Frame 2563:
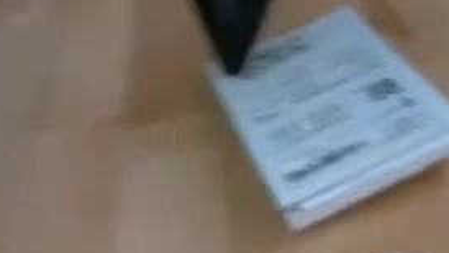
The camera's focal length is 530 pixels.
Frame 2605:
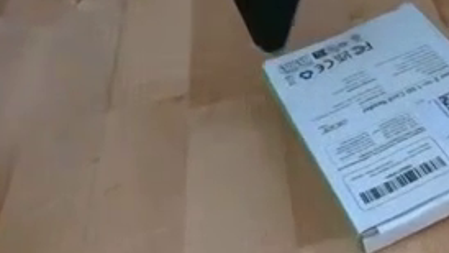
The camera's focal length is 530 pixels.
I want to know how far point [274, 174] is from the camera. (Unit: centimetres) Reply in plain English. Depth: 23.8cm.
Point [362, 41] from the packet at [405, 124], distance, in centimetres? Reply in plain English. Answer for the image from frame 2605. It comes to 6.0cm.
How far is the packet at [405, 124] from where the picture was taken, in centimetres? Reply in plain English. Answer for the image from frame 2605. Depth: 21.1cm.
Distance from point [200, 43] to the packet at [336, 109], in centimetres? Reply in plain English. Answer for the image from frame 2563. Roughly 12.3cm in a straight line.
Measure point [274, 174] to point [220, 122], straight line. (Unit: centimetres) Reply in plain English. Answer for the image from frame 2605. approx 5.0cm
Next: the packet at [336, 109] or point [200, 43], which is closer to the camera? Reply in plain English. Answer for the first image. The packet at [336, 109] is in front.
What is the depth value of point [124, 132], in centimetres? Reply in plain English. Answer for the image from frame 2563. It's roughly 29.1cm from the lens.
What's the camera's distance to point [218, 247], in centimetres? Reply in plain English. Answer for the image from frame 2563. 22.1cm or so.
